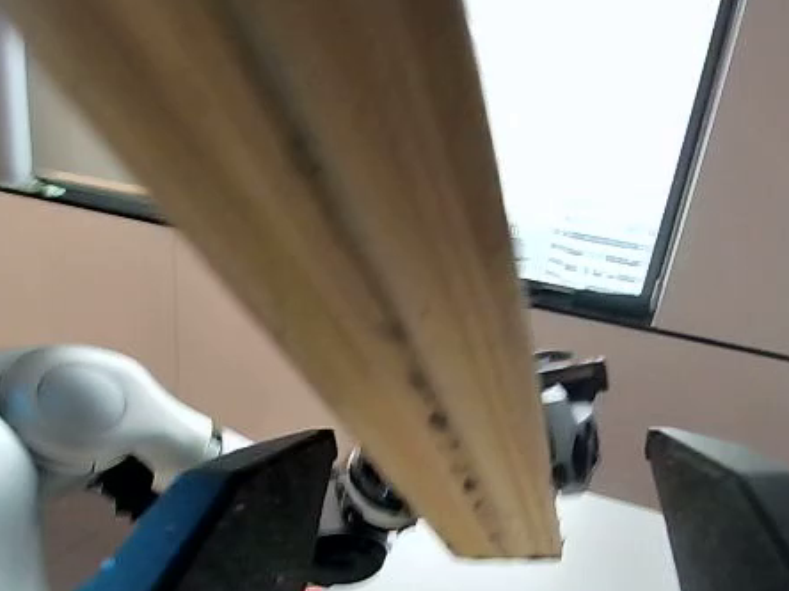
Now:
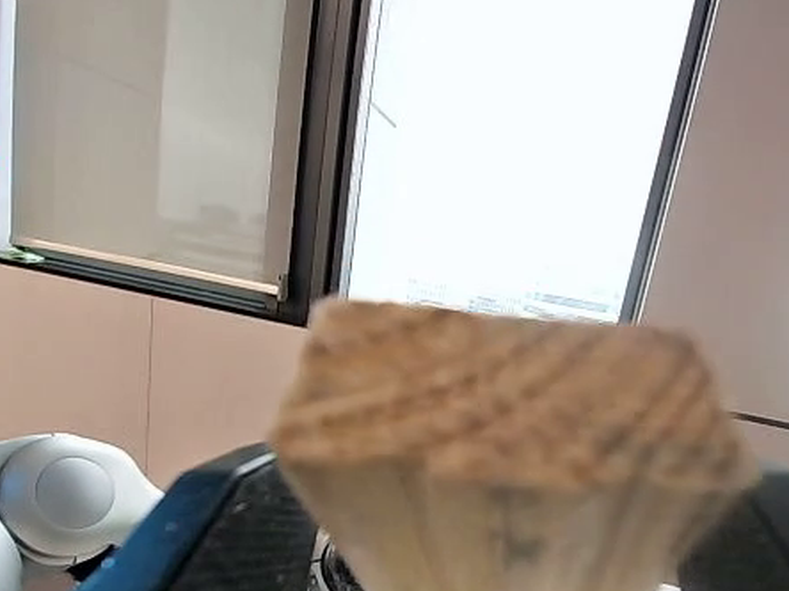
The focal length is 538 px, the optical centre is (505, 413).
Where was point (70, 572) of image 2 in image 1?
[94, 485]
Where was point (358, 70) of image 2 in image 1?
out of view
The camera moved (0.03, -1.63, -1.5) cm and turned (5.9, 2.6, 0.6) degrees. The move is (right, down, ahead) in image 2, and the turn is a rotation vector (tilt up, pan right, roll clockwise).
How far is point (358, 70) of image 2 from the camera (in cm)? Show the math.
In image 1: out of view, so can't triangulate
Depth by eye ≈ 150.3 cm
